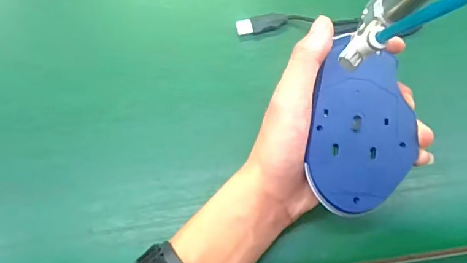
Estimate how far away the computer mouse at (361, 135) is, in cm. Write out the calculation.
Edge pixels: (349, 33), (325, 208)
Actual span ≈ 12.2 cm
Apparent span = √((349 − 325)² + (208 − 33)²) = 177 px
Focal length ≈ 420 px
Distance from the camera = focal length × actual span / apparent span = 420 × 12.2 / 177 = 28.9 cm
